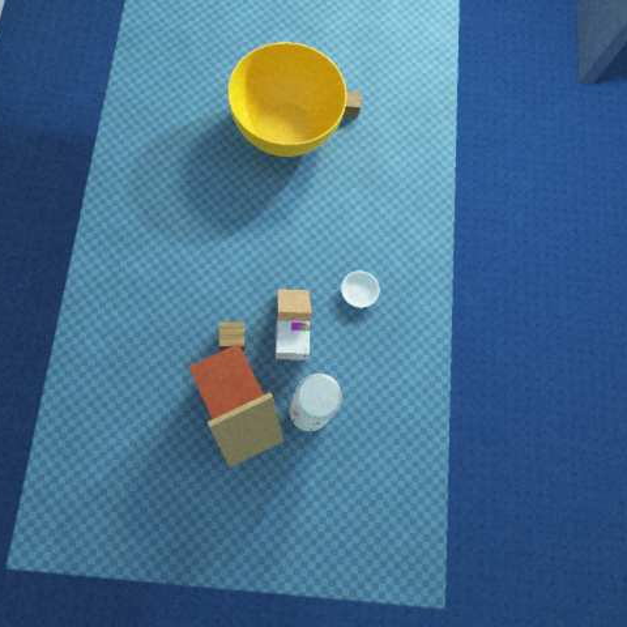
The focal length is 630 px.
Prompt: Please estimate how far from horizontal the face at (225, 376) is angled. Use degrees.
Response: 0°

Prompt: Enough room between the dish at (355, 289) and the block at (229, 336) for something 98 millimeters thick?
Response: yes

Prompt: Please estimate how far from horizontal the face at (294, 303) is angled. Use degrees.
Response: 49°

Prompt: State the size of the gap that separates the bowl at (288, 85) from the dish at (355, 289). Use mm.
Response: 180 millimeters

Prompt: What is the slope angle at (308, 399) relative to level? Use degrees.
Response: 0°

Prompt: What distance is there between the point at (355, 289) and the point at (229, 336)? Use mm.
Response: 192 millimeters

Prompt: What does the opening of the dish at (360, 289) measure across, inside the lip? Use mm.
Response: 50 millimeters

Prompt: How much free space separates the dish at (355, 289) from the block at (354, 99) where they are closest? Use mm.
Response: 256 millimeters

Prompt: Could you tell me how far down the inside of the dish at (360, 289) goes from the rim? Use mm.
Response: 12 millimeters

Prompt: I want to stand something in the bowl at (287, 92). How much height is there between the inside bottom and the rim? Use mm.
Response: 81 millimeters

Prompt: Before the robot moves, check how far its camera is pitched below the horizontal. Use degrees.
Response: 73°

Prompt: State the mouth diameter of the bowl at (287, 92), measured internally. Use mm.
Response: 160 millimeters

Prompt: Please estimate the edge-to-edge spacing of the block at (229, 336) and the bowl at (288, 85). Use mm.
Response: 241 millimeters

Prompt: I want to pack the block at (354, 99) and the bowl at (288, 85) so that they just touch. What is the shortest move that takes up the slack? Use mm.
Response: 23 millimeters

